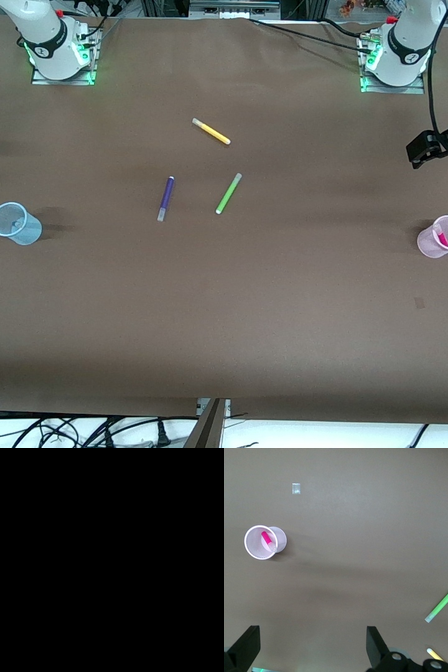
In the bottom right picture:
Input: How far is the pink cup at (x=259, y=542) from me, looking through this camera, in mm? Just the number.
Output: 547
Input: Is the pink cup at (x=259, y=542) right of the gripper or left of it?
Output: left
